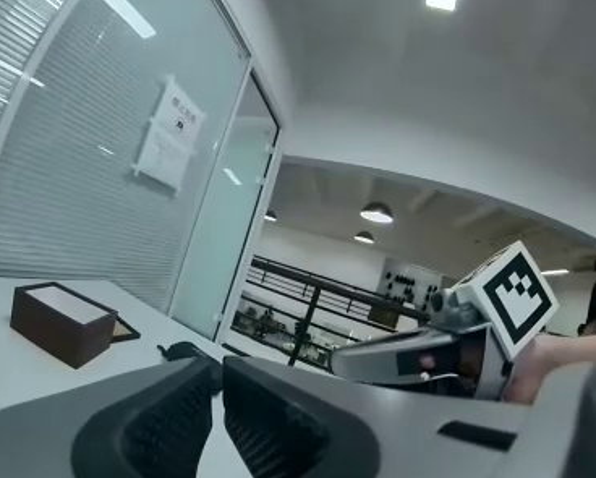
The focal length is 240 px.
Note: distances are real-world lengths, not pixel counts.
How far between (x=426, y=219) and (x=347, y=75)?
9.060 feet

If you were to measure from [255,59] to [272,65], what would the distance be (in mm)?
378

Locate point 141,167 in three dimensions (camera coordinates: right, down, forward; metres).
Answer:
(-0.647, -0.317, 0.870)

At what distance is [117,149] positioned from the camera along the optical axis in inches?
28.94

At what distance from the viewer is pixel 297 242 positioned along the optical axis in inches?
186.71

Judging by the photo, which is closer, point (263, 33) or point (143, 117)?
point (143, 117)

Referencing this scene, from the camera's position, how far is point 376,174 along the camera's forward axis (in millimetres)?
2564

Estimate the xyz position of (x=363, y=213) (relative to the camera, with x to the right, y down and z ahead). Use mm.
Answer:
(1099, -426, 4219)

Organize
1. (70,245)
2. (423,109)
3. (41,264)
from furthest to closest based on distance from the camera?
(423,109) → (70,245) → (41,264)

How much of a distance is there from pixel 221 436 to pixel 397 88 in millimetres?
3171

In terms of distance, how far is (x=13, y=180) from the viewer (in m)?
0.382

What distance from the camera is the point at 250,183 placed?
2218 millimetres

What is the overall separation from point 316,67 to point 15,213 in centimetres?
321.2

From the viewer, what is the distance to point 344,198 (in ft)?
14.434

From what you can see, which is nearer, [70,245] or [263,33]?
[70,245]

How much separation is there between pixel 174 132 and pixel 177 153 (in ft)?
0.354

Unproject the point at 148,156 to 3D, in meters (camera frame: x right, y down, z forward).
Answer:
(-0.627, -0.372, 0.888)

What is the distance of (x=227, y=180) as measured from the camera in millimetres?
1803

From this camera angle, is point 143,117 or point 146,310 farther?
point 143,117

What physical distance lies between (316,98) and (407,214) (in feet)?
8.620

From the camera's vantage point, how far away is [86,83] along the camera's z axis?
1.743 ft

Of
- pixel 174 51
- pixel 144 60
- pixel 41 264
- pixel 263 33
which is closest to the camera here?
pixel 41 264

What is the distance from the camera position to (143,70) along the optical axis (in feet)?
2.439
